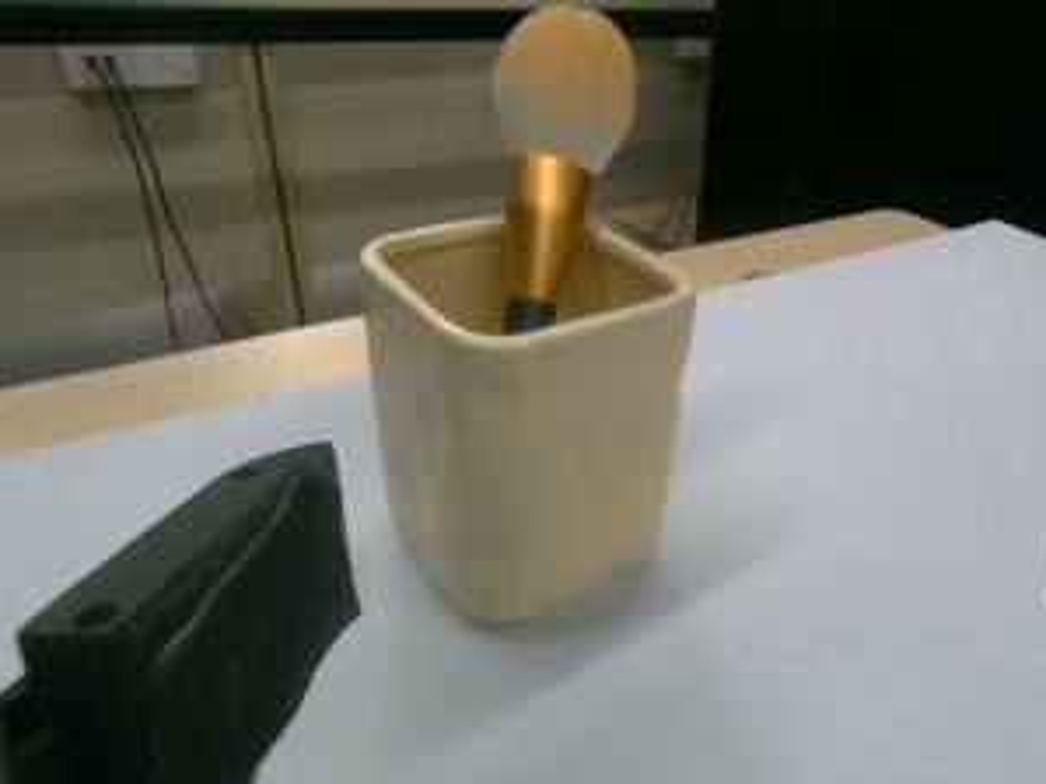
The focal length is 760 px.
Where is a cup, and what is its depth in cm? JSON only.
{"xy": [526, 418], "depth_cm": 20.0}
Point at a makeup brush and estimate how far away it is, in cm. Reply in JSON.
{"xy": [568, 68], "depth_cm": 23.2}
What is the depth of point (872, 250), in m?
0.573
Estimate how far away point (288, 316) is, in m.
1.475
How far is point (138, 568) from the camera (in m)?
0.061
